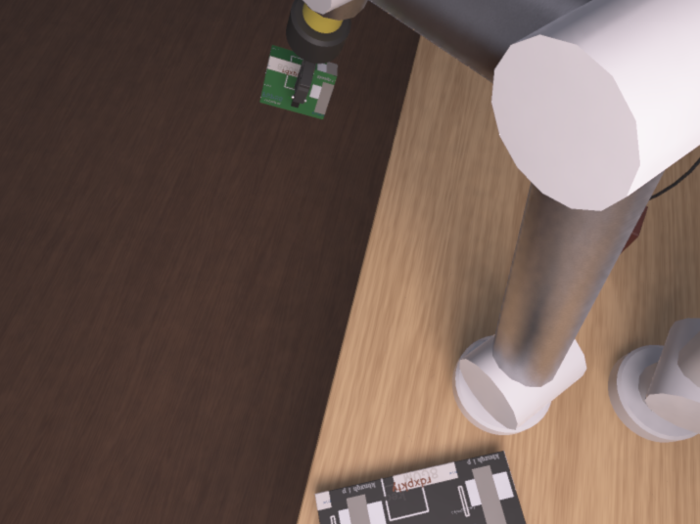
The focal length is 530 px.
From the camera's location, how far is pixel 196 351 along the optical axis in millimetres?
1529

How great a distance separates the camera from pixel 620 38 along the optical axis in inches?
8.93

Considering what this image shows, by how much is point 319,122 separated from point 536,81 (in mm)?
1659

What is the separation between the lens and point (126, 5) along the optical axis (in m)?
2.11

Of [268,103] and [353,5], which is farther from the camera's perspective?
[268,103]

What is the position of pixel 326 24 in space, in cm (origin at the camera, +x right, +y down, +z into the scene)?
(-2.4, -24.6, 55.5)

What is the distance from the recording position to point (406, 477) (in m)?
0.63

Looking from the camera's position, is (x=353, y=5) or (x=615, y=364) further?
(x=615, y=364)

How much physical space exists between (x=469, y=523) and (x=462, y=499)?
0.03 meters

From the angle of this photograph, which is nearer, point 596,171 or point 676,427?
point 596,171

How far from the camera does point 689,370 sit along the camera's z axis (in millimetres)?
545

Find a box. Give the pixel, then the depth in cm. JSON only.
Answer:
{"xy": [426, 512], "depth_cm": 61.6}

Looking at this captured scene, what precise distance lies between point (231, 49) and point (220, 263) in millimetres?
878

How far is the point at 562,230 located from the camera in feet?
1.10

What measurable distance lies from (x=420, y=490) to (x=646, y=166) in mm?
502

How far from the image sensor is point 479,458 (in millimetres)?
639

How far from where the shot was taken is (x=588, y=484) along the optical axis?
650mm

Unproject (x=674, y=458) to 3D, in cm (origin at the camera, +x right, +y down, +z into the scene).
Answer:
(40.9, 24.9, 66.0)
